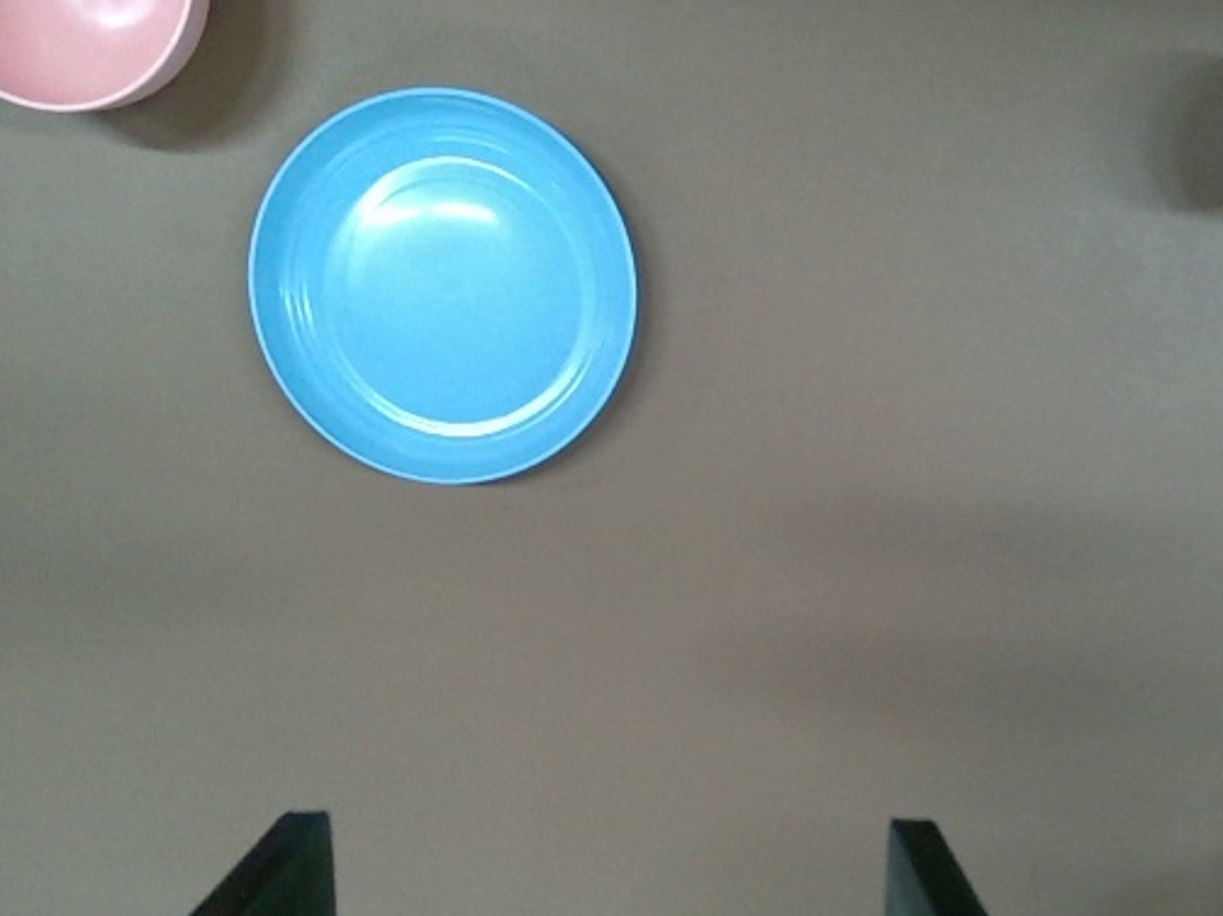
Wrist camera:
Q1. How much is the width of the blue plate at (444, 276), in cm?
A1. roughly 19.8 centimeters

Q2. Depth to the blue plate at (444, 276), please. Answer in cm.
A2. roughly 49.9 centimeters

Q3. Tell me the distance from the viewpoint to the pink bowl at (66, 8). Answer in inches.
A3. roughly 18.2 inches

